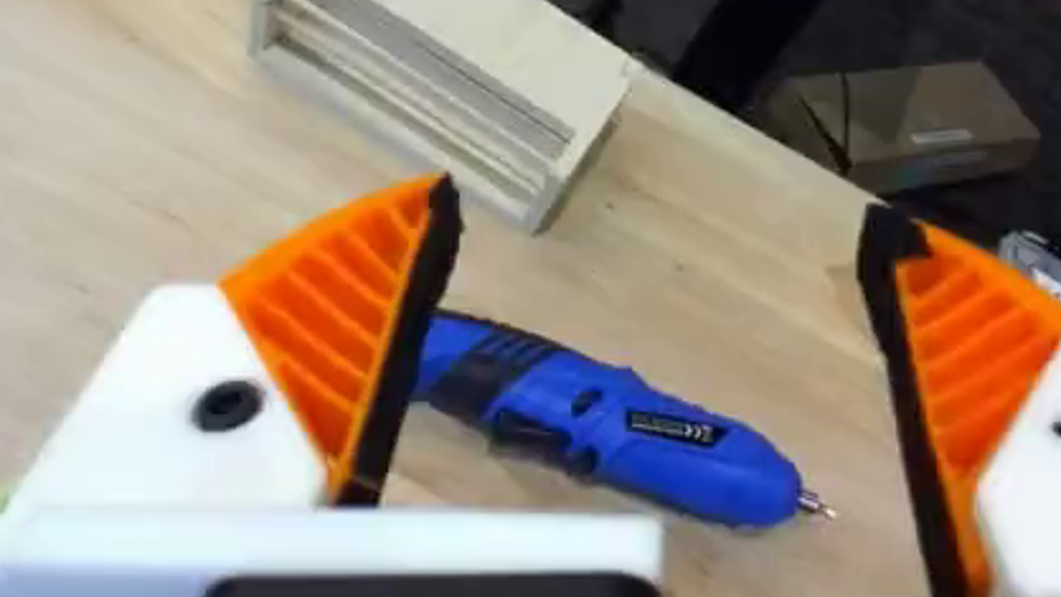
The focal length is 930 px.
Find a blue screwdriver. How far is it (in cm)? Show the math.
Position in the image: (610, 420)
Edges: (605, 485), (644, 381)
Size in pixels = √((644 - 605)² + (485 - 381)²) = 111 px
True size ≈ 4.9 cm
Depth = focal length · true size / size in pixels = 930 · 4.9 / 111 = 41.1 cm
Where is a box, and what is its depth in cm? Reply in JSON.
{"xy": [442, 90], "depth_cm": 49.5}
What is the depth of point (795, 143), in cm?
187.0
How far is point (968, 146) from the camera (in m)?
2.053
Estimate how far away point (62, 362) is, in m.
0.375
